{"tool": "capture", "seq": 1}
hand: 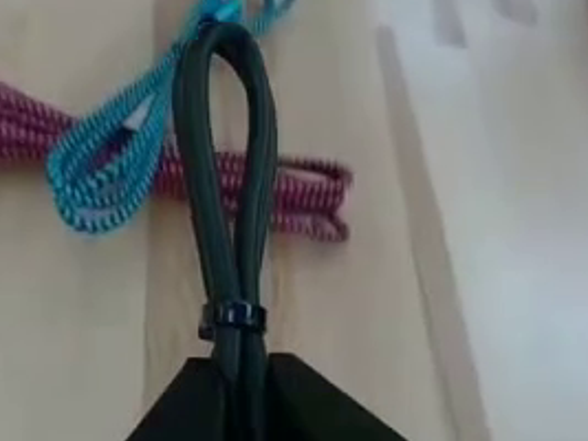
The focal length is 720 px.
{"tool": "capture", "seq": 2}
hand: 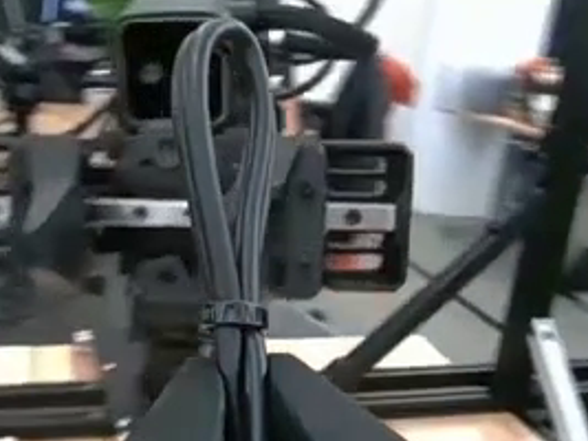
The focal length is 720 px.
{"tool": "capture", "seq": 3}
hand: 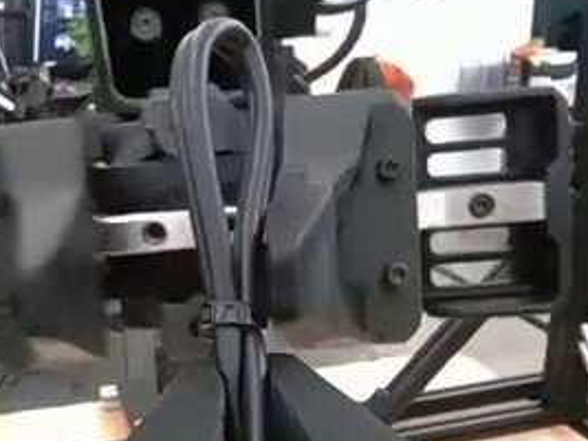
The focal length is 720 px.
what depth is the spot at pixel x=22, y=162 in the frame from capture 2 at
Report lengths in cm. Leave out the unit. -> 26.5
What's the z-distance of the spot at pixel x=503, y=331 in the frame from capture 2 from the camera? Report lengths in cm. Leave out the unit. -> 79.9
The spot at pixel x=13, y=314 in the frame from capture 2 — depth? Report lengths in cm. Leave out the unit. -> 228.3
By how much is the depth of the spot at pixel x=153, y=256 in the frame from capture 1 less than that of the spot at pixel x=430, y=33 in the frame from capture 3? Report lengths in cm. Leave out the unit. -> 410.6
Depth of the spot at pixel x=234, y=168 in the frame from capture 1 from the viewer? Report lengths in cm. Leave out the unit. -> 22.3
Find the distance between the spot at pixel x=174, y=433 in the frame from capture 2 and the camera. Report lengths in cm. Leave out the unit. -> 7.7
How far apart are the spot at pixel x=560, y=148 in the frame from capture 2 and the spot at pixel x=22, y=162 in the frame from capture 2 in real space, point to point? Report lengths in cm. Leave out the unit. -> 56.5
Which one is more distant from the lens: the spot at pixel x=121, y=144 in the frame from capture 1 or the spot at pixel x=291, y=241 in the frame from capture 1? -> spot at pixel x=291, y=241 in the frame from capture 1
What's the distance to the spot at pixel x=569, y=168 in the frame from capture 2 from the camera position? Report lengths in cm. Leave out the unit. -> 71.8
